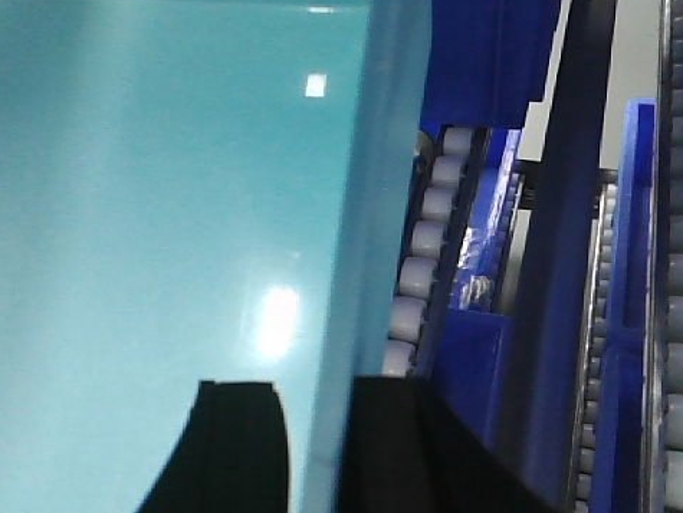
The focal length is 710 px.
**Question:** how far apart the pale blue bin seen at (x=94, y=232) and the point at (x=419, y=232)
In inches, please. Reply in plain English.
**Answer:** Just about 14.3 in.

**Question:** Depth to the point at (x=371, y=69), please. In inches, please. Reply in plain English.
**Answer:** The point at (x=371, y=69) sits about 5.0 in away.

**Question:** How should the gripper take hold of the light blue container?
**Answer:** It should close its fingers on either side of the container's wall and grip firmly before lifting.

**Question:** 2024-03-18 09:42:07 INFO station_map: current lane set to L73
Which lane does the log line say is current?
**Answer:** The current lane is L73.

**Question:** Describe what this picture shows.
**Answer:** Dark gripper fingers are at the edge of a smooth, pale blue container, with rows of rollers and darker blue bins to the right.

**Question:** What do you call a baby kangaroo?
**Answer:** A joey

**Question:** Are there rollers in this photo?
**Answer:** Yes, there are rows of pale rollers on the right side.

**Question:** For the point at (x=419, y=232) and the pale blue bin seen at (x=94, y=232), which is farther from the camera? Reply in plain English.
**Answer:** That's the point at (x=419, y=232).

